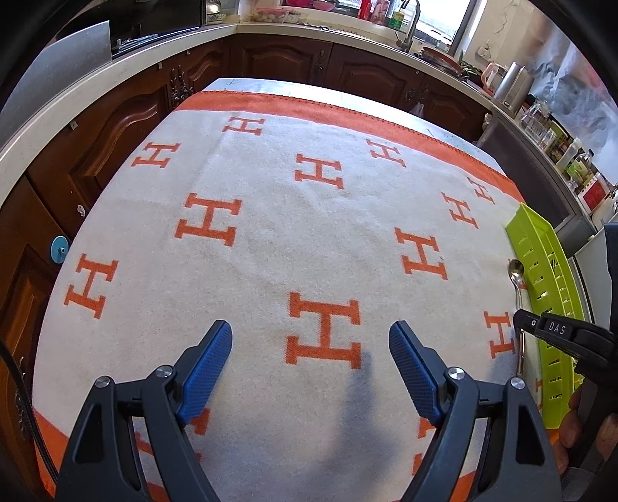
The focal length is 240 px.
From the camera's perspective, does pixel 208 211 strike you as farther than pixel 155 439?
Yes

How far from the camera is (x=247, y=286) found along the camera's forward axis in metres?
0.14

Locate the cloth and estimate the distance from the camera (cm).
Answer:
[270,239], 16.6 cm

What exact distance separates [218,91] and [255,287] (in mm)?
338

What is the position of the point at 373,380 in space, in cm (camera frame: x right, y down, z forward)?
(4.0, 7.2, 12.9)

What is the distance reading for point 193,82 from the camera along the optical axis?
442mm

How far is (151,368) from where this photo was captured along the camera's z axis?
0.11 metres

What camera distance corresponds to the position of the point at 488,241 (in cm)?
22.3

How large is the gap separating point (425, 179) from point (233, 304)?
9.93 inches

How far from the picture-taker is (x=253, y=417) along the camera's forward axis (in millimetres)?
107

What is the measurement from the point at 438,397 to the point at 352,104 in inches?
16.90

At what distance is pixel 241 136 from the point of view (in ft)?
0.74

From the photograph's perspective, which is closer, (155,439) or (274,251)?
(155,439)

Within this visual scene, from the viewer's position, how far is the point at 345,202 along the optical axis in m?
0.20

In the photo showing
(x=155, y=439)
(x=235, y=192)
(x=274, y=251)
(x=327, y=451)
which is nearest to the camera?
(x=155, y=439)

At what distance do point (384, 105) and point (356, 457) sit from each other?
0.53 meters

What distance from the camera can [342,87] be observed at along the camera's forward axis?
0.71 metres

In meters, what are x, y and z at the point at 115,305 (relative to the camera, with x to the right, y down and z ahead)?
(-0.127, 0.029, 0.118)
